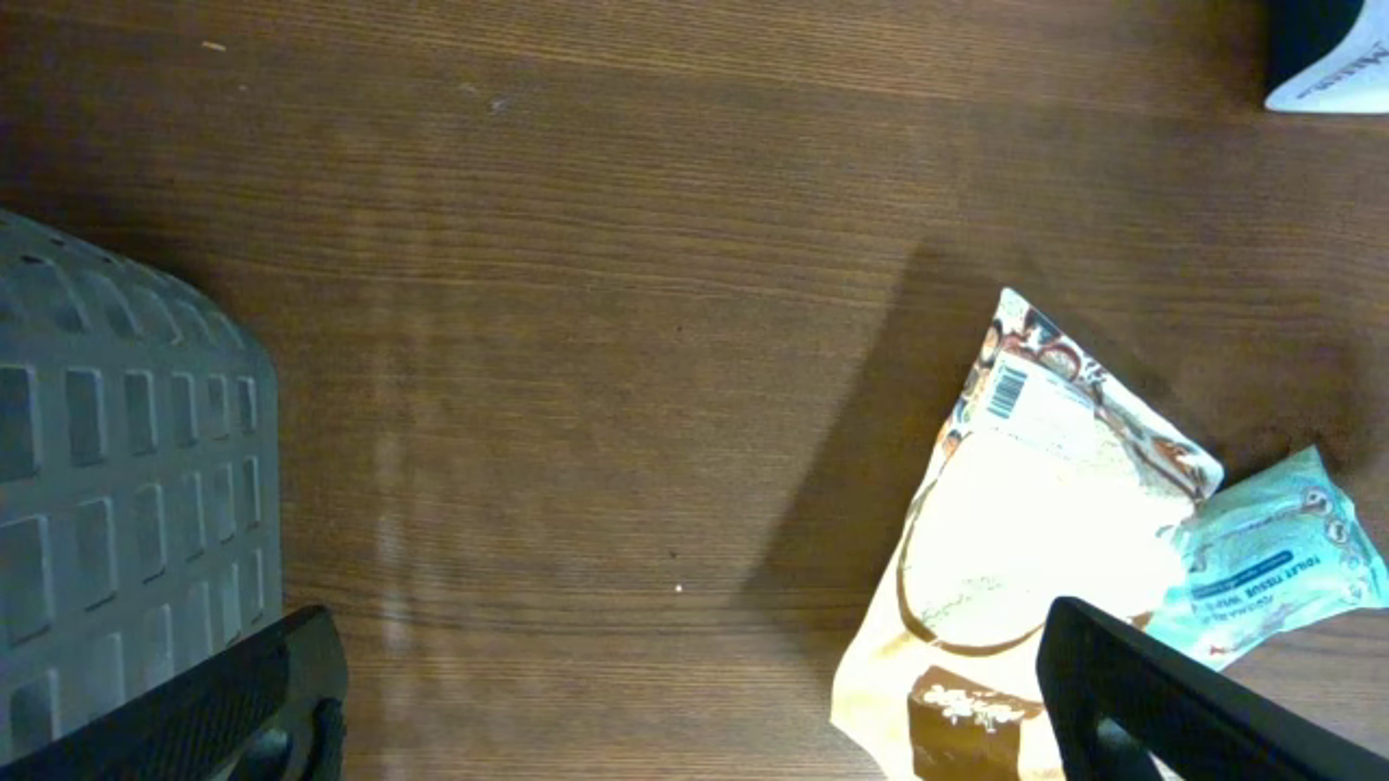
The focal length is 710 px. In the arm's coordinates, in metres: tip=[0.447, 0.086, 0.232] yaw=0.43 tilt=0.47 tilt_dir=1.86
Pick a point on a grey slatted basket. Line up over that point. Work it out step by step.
Grey slatted basket: at (109, 500)
Going straight down, the gripper lands at: (659, 464)
Offset right in the image ~ -0.162 m
Offset up in the image ~ 0.001 m
Image right, in the arm's axes = (cos(yaw), sin(yaw)) = (cos(0.43), sin(0.43)) = (0.909, 0.417)
Image up, in the arm's axes = (-sin(yaw), cos(yaw)) = (-0.417, 0.909)
Move = offset right * image right + offset up * image up = -0.162 * (0.909, 0.417) + 0.001 * (-0.417, 0.909) = (-0.148, -0.067) m
Target = tip + move = (0.447, 0.086) + (-0.148, -0.067) = (0.299, 0.019) m
Length of the move = sqrt((-0.148)**2 + (-0.067)**2) = 0.162 m
Lined up already (within 0.02 m)? 0.162 >= 0.02, so no
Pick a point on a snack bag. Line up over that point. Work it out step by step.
Snack bag: at (1042, 521)
Going straight down, the gripper lands at: (659, 464)
Offset right in the image ~ 0.172 m
Offset up in the image ~ -0.023 m
Image right, in the arm's axes = (cos(yaw), sin(yaw)) = (cos(0.43), sin(0.43)) = (0.909, 0.417)
Image up, in the arm's axes = (-sin(yaw), cos(yaw)) = (-0.417, 0.909)
Move = offset right * image right + offset up * image up = 0.172 * (0.909, 0.417) + (-0.023) * (-0.417, 0.909) = (0.166, 0.051) m
Target = tip + move = (0.447, 0.086) + (0.166, 0.051) = (0.613, 0.137) m
Length of the move = sqrt(0.166**2 + 0.051**2) = 0.174 m
Lined up already (within 0.02 m)? 0.174 >= 0.02, so no
